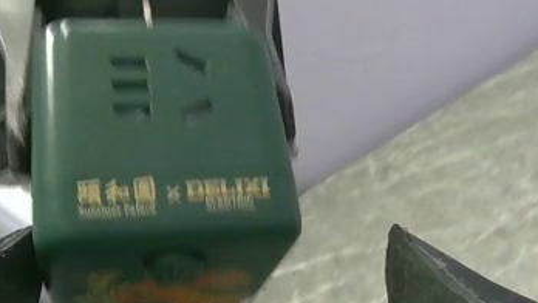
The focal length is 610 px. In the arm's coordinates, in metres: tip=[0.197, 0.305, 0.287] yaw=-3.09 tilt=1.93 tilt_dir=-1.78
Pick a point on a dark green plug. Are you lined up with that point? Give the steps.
Dark green plug: at (164, 187)
Spot straight below the gripper: (210, 243)
Error right in the image ≈ 0.006 m (as if seen from straight overhead; perspective puts the point's pixel left of the landing spot)
Error up in the image ≈ -0.016 m (as if seen from straight overhead; perspective puts the point's pixel above the landing spot)
Image right, in the arm's axes = (cos(yaw), sin(yaw)) = (cos(-3.09), sin(-3.09)) = (-0.999, -0.052)
Image up, in the arm's axes = (-sin(yaw), cos(yaw)) = (0.052, -0.999)
Move = error right × image right + error up × image up = 0.006 × (-0.999, -0.052) + (-0.016) × (0.052, -0.999) = (-0.007, 0.016) m
Goal = tip + move = (0.197, 0.305) + (-0.007, 0.016) = (0.190, 0.321) m
Length of the move = √((-0.007)² + 0.016²) = 0.017 m
Lined up (within 0.02 m)? 0.017 < 0.02, so yes
